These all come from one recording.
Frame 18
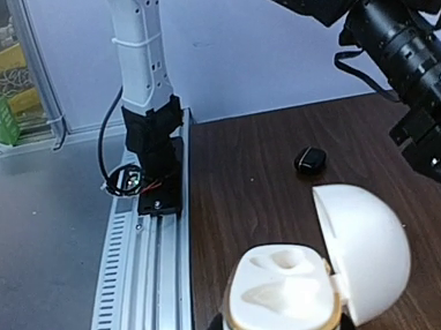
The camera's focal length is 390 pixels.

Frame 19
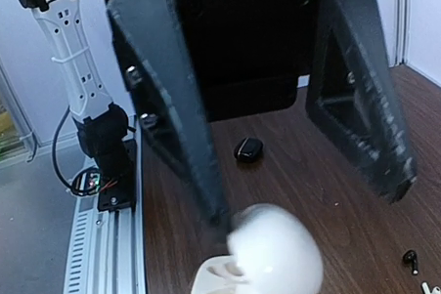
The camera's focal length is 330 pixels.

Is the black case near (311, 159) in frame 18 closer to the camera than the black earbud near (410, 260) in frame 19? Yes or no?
no
